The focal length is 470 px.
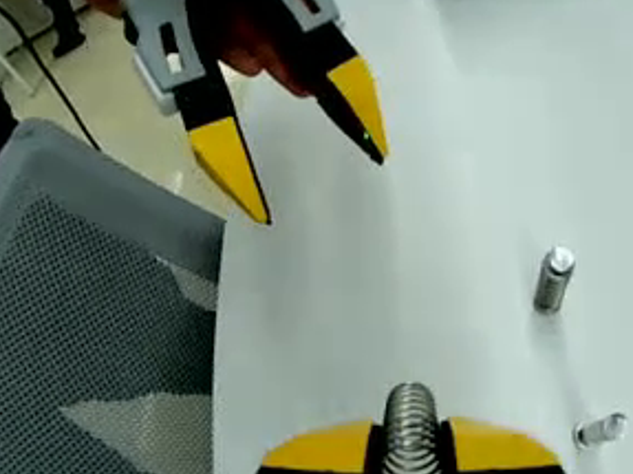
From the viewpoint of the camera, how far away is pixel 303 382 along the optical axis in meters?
0.262

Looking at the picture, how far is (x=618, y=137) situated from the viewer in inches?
10.37

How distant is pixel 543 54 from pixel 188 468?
417 millimetres

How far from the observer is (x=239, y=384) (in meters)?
0.275

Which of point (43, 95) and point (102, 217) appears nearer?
point (102, 217)

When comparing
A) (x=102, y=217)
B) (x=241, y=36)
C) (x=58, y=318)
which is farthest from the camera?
(x=102, y=217)

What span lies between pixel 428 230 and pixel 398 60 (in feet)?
0.551

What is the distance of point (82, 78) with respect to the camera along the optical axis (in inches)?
89.93

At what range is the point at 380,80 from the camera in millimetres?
360

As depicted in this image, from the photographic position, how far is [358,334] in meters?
0.265

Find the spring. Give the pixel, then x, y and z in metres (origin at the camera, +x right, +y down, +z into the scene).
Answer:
[406,428], at (0.022, 0.052, 0.116)

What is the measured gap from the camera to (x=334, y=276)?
0.945 feet

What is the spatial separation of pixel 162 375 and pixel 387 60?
304 millimetres

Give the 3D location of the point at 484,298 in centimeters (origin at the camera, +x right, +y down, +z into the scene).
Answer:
(9.4, 3.6, 24.9)

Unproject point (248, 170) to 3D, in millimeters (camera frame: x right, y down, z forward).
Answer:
(-28, -26, 187)

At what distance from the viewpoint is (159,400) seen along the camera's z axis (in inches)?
11.59

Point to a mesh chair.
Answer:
(76, 386)

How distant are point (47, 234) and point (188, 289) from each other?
0.377 feet

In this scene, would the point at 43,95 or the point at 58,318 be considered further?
the point at 43,95
